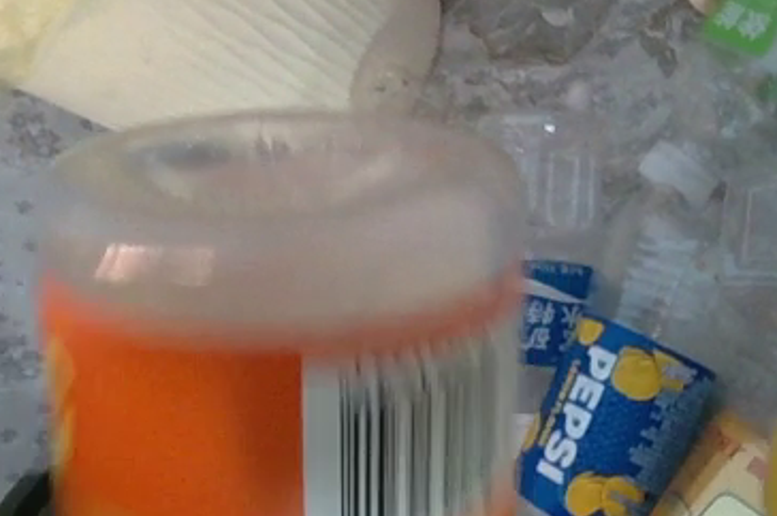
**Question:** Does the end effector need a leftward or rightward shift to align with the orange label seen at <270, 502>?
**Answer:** Left

